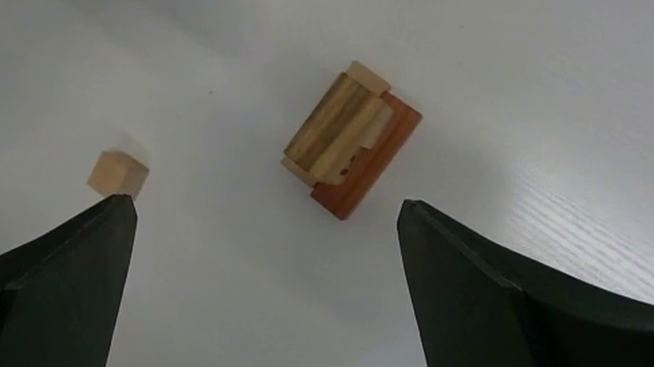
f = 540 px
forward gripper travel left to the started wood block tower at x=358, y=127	121 millimetres
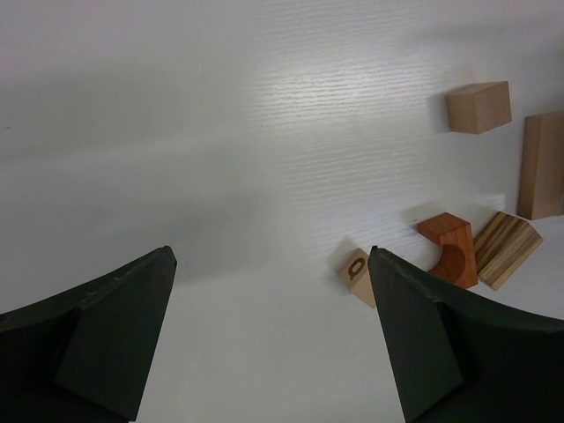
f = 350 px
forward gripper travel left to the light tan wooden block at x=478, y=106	131 millimetres
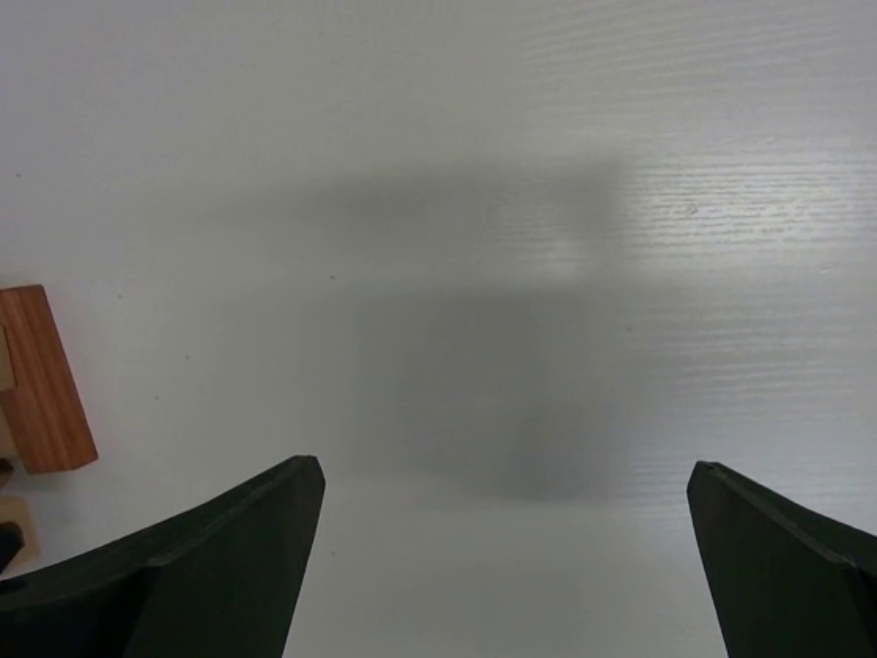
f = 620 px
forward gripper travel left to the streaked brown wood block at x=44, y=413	101 millimetres
